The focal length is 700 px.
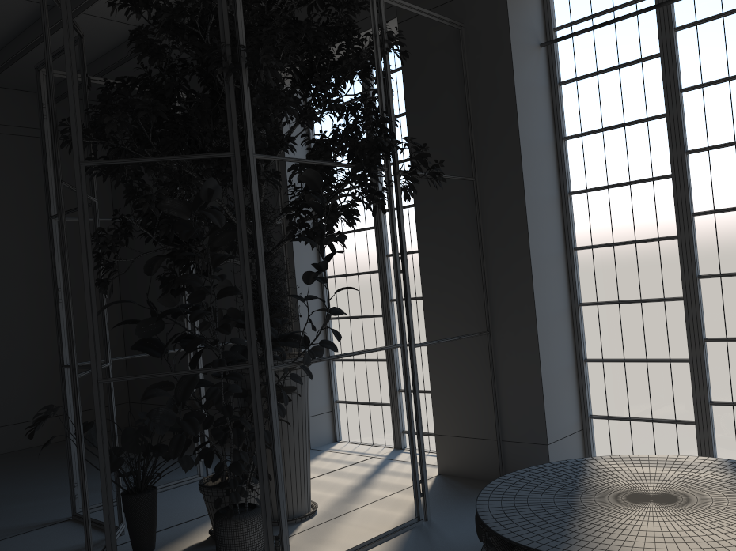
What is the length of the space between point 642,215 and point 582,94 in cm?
101

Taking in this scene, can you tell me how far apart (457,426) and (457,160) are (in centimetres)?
204

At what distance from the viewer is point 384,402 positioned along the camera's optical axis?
669cm

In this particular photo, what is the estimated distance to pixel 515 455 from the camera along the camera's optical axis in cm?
507

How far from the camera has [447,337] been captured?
17.8 ft

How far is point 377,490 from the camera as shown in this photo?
5237 millimetres

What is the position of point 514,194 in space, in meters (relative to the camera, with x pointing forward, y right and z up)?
(4.99, 1.04, 0.57)

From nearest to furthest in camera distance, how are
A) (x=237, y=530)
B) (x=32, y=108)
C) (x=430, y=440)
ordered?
(x=237, y=530)
(x=430, y=440)
(x=32, y=108)

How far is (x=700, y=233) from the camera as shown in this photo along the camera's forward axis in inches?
185

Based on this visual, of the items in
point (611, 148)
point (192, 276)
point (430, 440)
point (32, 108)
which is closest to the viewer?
point (192, 276)

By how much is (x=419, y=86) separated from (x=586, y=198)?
60.7 inches

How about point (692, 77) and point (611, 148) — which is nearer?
point (692, 77)

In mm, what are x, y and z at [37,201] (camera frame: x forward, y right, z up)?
(8609, -4061, 914)

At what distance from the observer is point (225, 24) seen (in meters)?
3.64

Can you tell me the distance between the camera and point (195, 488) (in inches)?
227

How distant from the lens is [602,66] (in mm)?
5106

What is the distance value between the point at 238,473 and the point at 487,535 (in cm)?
145

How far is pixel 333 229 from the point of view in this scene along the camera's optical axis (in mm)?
4458

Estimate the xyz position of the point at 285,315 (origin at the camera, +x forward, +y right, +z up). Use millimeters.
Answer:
(4714, -556, -272)

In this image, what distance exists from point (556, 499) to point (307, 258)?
4085 millimetres

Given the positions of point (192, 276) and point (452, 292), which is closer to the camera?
point (192, 276)

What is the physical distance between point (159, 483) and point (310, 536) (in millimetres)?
2219

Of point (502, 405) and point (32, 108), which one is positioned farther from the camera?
point (32, 108)
